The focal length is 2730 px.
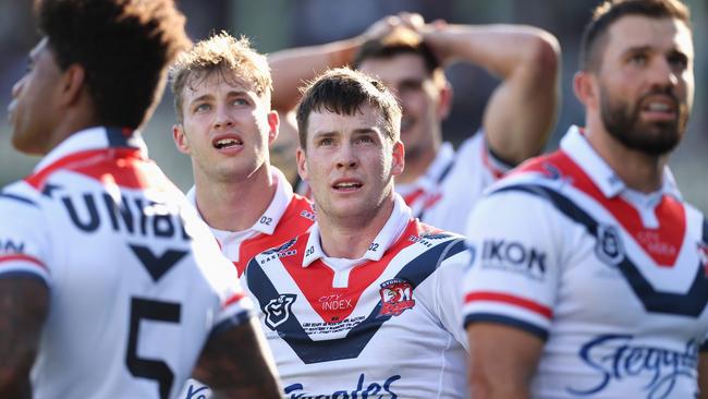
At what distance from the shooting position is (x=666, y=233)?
8336 mm

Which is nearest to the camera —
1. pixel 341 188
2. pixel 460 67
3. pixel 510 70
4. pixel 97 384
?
pixel 97 384

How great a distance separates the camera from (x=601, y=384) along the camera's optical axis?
7.97m

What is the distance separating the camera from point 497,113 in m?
15.7

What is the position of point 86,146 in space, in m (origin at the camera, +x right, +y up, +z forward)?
(-0.76, 0.15, 7.76)

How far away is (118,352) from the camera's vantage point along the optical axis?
24.8 feet

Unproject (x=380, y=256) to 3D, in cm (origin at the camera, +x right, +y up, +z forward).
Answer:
(10, -22, 1036)

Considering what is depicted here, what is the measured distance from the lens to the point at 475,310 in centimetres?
782

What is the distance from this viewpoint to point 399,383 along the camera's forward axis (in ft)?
32.1

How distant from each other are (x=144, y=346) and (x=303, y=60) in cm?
759

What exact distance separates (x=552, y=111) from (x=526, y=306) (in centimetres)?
804

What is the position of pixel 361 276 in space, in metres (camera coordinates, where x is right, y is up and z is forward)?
(0.03, -0.29, 10.34)

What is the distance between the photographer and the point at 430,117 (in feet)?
52.7

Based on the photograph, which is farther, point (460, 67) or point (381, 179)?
point (460, 67)

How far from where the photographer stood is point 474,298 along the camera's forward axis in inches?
310

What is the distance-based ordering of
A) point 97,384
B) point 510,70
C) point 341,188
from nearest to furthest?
point 97,384 < point 341,188 < point 510,70

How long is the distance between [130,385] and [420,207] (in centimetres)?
831

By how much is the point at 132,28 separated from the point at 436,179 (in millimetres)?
8196

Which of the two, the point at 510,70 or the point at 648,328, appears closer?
the point at 648,328

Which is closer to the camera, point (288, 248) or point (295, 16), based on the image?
point (288, 248)

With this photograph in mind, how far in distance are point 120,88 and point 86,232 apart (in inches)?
24.9

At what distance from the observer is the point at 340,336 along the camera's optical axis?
10078mm

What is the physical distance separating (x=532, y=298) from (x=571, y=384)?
0.38 metres
